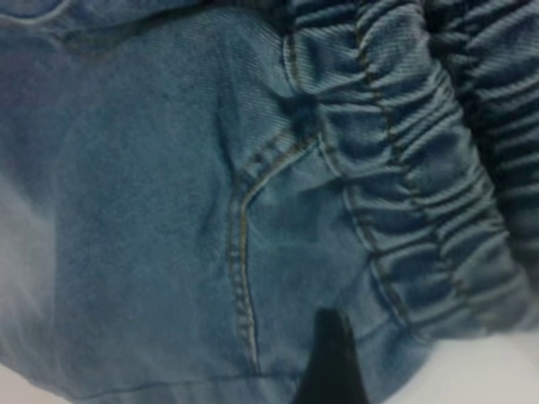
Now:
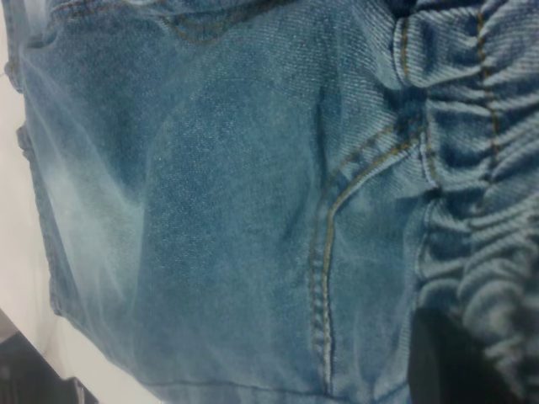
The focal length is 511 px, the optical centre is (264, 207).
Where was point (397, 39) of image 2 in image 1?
[286, 54]
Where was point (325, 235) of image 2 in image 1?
[239, 229]
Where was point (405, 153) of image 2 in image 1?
[304, 152]
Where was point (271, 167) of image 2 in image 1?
[181, 171]
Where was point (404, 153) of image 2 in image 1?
[303, 152]
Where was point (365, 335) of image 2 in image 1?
[283, 314]
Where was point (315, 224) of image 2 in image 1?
[229, 218]
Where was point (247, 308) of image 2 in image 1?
[171, 307]
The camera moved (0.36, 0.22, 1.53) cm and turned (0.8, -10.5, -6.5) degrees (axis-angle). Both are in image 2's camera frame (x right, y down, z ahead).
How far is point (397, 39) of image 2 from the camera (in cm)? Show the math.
Match in image 1: (286, 54)
Lens distortion: small
With the camera's turn undone = (286, 54) rotated by (-0.8, 10.5, 6.5) degrees = (399, 66)
Shift in y = 66 − 39 = 27 px
Pixels from centre = 66 − 207 = -141 px
Depth = (focal length × move down − pixels from centre × move ahead) / shift = (511 × 0.22 − (-141) × 1.53) / 27 = (112.42 − (-215.73)) / 27 = 328.15 / 27 = 12.2 cm
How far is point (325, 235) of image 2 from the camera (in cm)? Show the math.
Match in image 1: (239, 229)
Lens distortion: small
With the camera's turn undone = (239, 229) rotated by (-0.8, 10.5, 6.5) degrees = (330, 239)
Shift in x = 330 − 325 = 5 px, too small to triangulate
Estimated depth ≈ 17.8 cm
